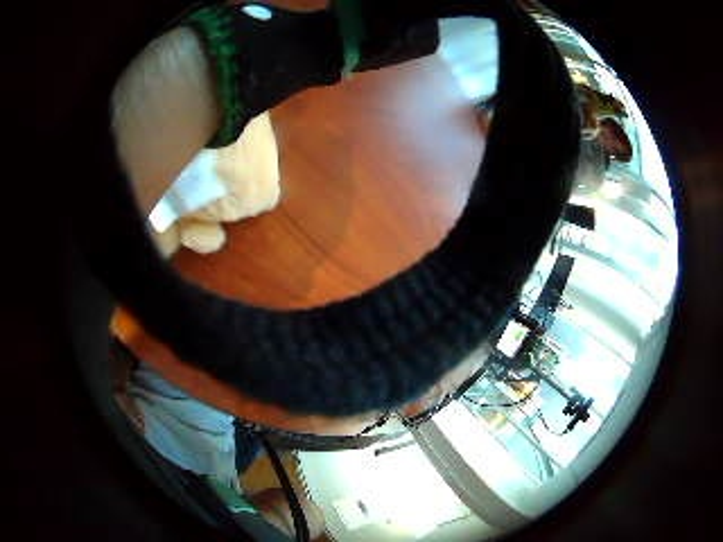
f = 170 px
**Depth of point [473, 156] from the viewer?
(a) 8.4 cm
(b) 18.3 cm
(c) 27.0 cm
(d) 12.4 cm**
(b)

